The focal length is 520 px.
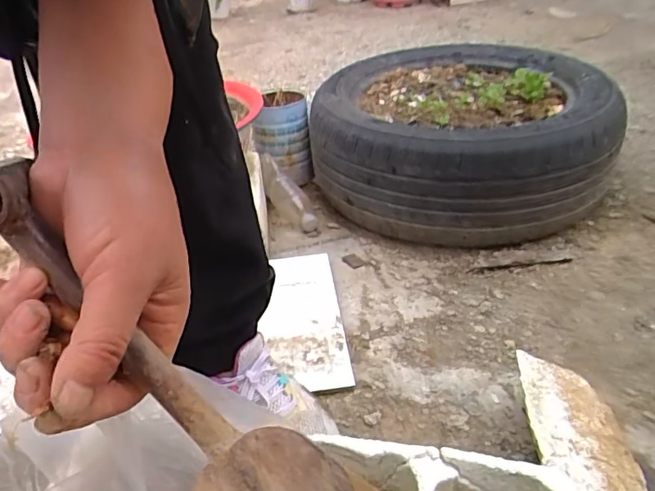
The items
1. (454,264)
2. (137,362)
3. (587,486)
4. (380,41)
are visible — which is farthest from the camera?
(380,41)

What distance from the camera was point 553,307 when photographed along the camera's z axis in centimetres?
76.6

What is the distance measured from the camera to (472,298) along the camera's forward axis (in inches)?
31.20

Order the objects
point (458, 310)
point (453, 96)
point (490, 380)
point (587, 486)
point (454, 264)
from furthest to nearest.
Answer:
point (453, 96) > point (454, 264) > point (458, 310) > point (490, 380) > point (587, 486)

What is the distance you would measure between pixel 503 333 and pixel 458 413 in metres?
0.153

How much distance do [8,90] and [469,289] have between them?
6.120ft

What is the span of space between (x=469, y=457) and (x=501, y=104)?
68.7 centimetres

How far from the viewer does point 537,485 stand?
0.449m

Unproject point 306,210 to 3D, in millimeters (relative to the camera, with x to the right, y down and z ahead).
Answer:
(-40, -66, 987)

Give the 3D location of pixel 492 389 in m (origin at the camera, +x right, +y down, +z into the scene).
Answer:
(0.211, 0.184, 0.666)

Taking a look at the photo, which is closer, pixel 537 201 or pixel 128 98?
pixel 128 98

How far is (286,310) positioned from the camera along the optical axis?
2.644ft

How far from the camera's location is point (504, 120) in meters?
0.913

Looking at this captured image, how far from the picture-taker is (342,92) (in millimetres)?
1023

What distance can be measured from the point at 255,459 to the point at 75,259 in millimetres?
118

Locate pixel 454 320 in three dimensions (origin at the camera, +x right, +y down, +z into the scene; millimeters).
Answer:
(185, 109, 759)

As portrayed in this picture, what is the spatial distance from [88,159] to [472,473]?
1.364ft

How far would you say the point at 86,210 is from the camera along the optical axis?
0.209m

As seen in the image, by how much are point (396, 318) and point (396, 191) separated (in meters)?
0.206

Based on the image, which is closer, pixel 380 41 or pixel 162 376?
pixel 162 376

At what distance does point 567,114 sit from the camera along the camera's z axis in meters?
0.830

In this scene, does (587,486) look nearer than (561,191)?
Yes

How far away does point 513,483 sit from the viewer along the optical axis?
0.461 m
